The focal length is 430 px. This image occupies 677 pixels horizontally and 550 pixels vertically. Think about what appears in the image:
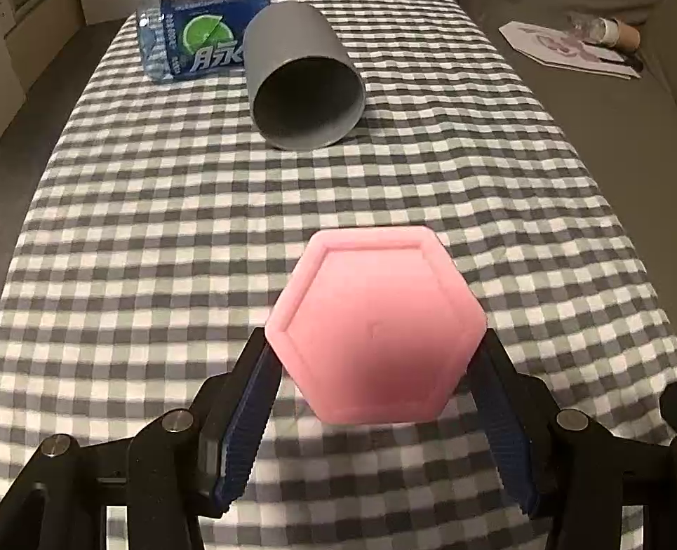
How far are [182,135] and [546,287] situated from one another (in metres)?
0.255

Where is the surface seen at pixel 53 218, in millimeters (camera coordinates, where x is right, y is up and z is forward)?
(-184, 31, 233)

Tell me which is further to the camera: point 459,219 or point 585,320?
point 459,219

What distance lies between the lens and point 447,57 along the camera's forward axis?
13.81 inches

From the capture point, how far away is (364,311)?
0.095 meters

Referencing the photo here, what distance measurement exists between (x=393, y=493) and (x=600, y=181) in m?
0.597

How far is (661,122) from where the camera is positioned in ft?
2.244

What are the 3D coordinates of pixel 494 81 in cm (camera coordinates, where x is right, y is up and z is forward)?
(13.5, 16.6, 33.0)

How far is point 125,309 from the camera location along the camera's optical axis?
0.671ft

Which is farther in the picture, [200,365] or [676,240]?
[676,240]

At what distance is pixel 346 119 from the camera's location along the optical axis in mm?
269

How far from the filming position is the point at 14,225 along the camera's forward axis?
0.856 m

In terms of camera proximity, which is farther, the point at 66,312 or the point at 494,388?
the point at 66,312

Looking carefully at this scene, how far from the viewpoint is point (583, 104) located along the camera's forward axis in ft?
2.222

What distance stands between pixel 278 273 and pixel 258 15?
19.0 centimetres

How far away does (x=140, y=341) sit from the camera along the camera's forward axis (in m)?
0.196

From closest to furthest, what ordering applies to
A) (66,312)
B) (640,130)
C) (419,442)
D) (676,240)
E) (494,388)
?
(494,388) < (419,442) < (66,312) < (676,240) < (640,130)

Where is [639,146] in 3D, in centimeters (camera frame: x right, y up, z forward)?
(54.7, 22.1, 62.1)

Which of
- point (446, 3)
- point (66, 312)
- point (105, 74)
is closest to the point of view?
point (66, 312)

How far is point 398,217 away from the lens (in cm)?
24.4

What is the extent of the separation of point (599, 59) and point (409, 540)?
1.060 metres

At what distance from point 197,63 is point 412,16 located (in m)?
0.241
